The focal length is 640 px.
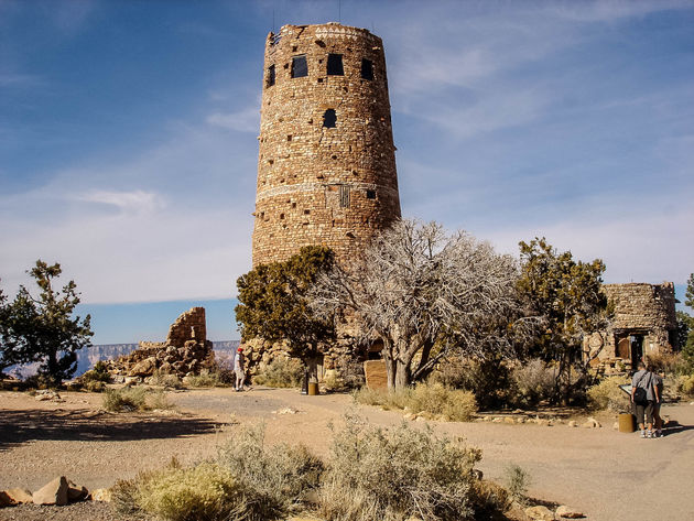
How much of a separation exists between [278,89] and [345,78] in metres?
2.77

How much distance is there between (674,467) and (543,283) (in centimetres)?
796

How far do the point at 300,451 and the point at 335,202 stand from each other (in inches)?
667

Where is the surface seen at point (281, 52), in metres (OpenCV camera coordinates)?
(-2.66, -8.44, 25.81)

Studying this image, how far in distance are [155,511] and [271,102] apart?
21.9 meters

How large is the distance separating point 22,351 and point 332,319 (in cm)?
990

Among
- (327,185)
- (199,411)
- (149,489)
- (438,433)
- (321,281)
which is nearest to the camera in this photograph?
(149,489)

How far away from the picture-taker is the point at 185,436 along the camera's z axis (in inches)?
418

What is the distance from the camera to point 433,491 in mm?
6672

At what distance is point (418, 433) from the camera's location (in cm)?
711

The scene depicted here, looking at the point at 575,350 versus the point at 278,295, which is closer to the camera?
the point at 575,350

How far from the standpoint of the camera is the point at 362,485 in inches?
257

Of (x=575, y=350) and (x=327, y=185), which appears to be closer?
(x=575, y=350)

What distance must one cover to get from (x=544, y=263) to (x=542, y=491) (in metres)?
10.2

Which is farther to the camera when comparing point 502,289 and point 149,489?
point 502,289

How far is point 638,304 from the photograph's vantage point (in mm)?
27547

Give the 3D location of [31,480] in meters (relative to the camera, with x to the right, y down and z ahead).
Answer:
(-3.57, 2.49, 7.19)

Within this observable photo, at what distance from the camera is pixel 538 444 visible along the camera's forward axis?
1167cm

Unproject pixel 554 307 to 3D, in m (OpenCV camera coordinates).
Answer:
(5.66, 1.29, 17.34)

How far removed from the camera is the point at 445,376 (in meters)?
18.7

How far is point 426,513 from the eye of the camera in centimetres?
650

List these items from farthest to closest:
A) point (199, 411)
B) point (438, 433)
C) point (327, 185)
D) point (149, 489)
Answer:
1. point (327, 185)
2. point (199, 411)
3. point (438, 433)
4. point (149, 489)

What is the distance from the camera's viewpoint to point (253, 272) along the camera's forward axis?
71.3 ft
